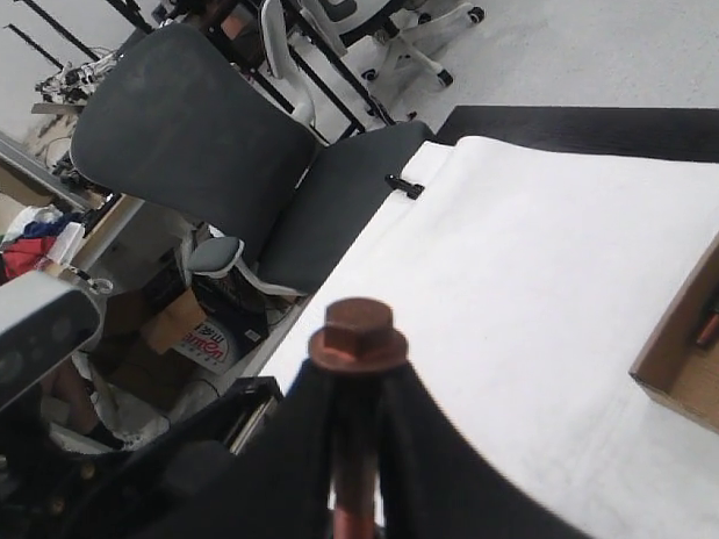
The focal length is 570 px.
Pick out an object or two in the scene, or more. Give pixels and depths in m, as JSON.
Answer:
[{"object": "bolt", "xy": [357, 335], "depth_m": 0.107}, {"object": "office chair", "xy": [209, 163], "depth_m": 1.460}]

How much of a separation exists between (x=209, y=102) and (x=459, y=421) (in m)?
1.214

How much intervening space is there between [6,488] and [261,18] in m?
1.388

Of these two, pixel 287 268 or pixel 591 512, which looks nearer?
pixel 591 512

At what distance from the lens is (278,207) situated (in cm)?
161.5

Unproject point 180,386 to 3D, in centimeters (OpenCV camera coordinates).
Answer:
(-65.6, 42.6, 211.8)

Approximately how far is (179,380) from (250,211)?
881 mm

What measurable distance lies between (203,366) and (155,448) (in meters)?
2.027

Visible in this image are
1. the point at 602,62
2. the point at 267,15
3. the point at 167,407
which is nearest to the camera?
the point at 267,15

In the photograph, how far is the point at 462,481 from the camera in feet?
0.246

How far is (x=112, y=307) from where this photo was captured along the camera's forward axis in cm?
201.9

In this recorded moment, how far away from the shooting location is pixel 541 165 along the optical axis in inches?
23.87

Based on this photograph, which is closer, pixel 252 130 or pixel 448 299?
pixel 448 299

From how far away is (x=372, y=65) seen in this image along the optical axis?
9.384 ft

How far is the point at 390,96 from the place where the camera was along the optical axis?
2535 mm

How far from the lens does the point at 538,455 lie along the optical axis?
43.9 centimetres

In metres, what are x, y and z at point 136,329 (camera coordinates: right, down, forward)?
(-0.755, 0.201, 1.948)

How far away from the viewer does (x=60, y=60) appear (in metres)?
3.350
